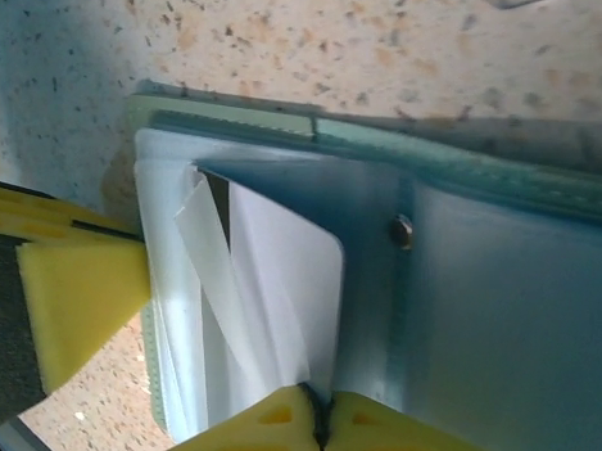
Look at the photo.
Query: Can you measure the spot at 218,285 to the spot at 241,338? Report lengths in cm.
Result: The distance is about 1.3 centimeters.
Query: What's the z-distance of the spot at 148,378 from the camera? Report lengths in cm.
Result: It's 17.0 centimeters away.
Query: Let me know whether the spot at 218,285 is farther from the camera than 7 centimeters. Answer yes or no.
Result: yes
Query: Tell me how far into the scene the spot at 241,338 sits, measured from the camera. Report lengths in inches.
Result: Roughly 4.3 inches from the viewpoint.
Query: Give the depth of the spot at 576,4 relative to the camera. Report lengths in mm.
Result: I'd estimate 67 millimeters.
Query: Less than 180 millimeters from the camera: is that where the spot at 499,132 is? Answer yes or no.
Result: yes
